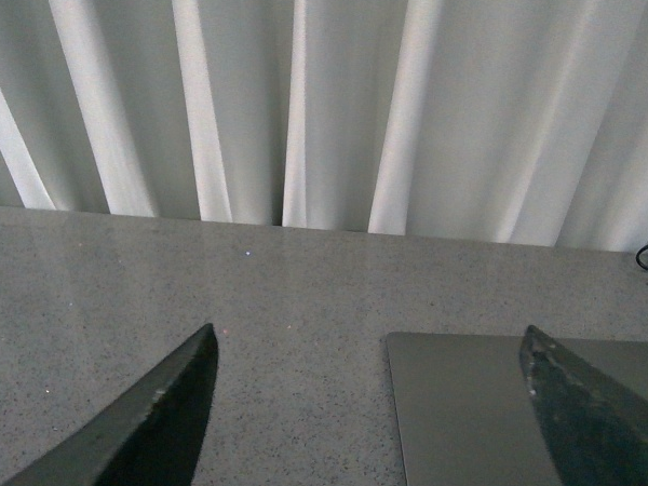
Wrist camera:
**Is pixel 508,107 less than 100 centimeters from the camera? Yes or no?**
yes

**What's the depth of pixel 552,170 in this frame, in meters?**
0.586 meters

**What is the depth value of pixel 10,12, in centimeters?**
54.7 centimeters

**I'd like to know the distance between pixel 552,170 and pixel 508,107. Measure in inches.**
4.2 inches

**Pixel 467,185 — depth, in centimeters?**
64.2 centimeters

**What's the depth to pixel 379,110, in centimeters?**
59.3 centimeters

